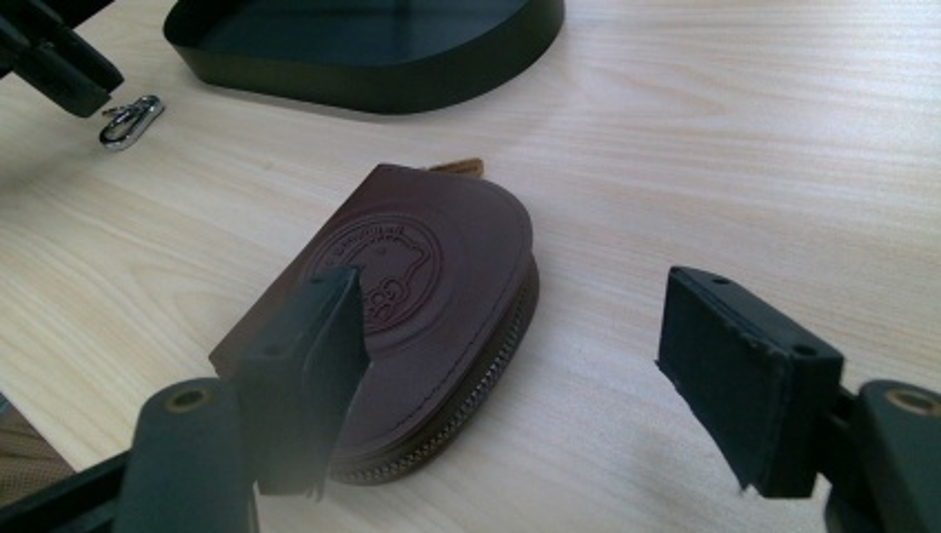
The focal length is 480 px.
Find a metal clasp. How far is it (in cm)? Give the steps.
Pixel: (132, 116)
Edge pixels: (101, 134), (161, 113)
Apparent span = sqrt((161 - 101)**2 + (134 - 113)**2) = 64 px
Actual span ~ 4.1 cm
Distance from the camera = focal length * actual span / apparent span = 480 * 4.1 / 64 = 30.7 cm
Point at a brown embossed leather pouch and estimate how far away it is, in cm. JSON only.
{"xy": [429, 227], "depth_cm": 16.7}
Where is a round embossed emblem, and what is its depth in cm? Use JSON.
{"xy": [387, 245], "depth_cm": 16.7}
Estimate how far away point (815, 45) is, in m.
0.21
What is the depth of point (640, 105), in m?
0.21
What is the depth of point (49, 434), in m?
0.19
